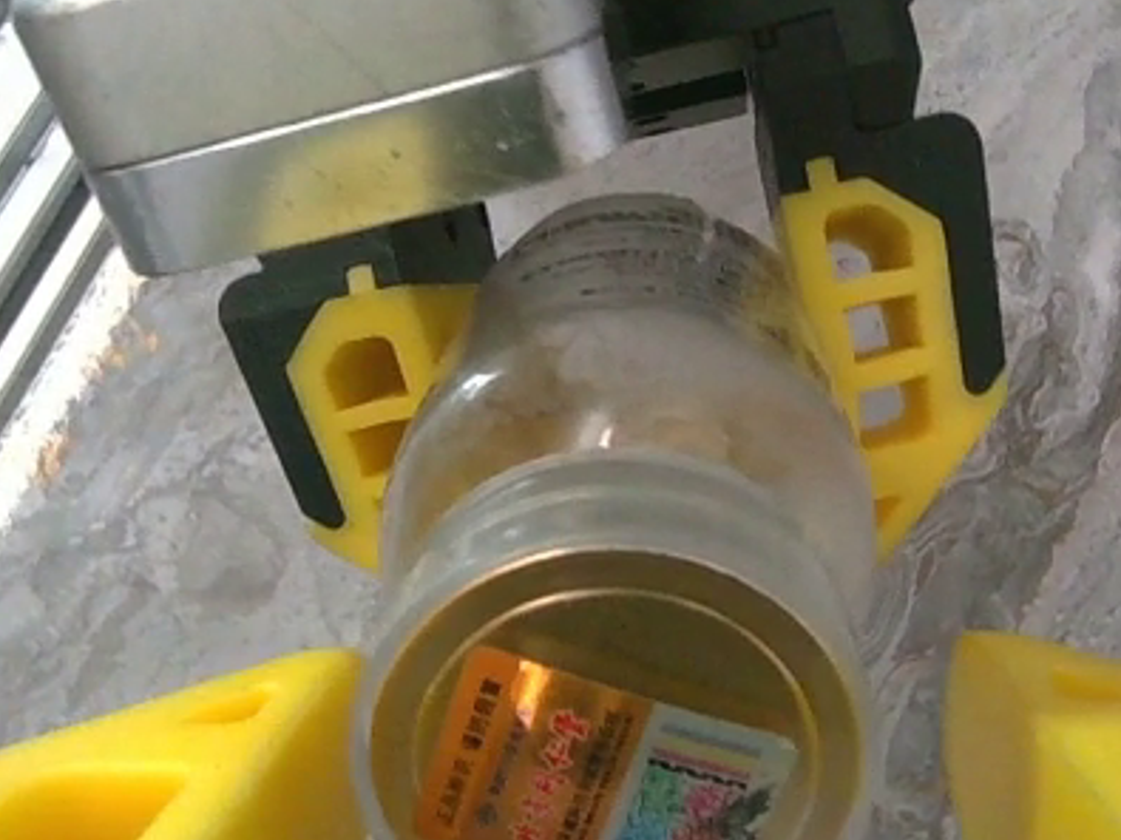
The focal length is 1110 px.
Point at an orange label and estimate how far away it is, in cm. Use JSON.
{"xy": [540, 742], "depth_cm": 7.4}
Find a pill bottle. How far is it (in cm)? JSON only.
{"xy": [617, 733], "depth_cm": 7.3}
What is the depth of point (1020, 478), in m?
0.376
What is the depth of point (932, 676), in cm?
34.9
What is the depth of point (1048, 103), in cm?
42.5
